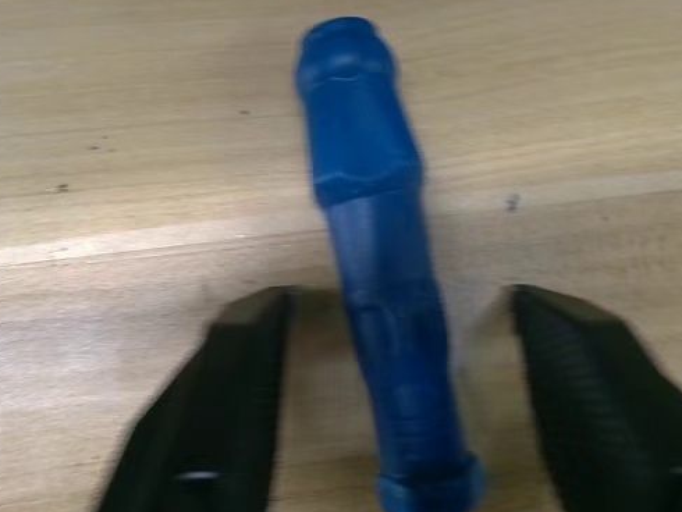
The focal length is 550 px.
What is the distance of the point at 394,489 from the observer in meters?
0.091

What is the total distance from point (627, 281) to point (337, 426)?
0.205 ft

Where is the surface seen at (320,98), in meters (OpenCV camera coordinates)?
(-0.004, -0.029, 0.100)

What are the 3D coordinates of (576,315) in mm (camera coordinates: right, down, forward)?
(37, 9, 85)

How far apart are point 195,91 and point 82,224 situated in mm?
34

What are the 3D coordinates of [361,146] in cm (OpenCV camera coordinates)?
(0.4, -1.9, 9.5)

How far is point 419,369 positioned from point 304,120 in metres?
0.052

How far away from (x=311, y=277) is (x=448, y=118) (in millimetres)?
42

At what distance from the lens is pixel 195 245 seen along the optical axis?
0.106 meters

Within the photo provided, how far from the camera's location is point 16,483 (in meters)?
0.101

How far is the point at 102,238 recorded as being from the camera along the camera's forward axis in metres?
0.106

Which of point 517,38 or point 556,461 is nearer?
point 556,461

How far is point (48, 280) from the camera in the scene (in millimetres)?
105

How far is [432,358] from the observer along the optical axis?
3.65 inches

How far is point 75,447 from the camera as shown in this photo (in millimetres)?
102

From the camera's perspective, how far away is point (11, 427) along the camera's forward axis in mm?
102

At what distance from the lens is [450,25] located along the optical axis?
0.111 metres

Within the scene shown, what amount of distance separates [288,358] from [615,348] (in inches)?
2.23

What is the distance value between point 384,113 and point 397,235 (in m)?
0.022
